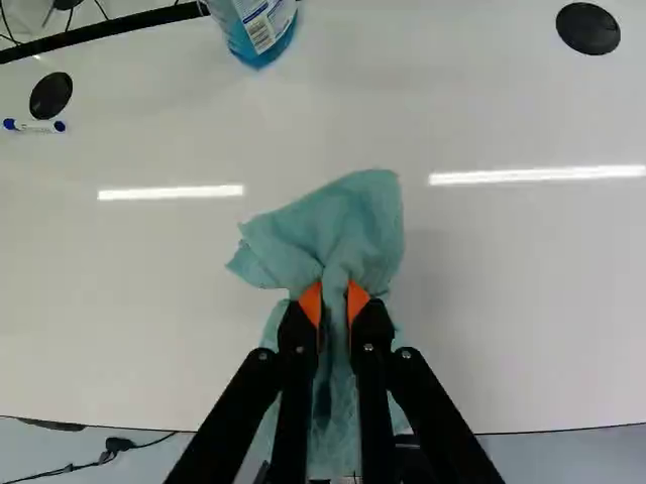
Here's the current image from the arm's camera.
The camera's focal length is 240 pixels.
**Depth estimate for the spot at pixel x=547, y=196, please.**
Around 284 mm.

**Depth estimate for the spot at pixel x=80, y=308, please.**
Around 321 mm.

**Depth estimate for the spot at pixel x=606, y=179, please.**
Around 280 mm.

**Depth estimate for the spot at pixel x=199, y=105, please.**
Around 347 mm.

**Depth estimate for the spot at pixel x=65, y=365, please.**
Around 314 mm.

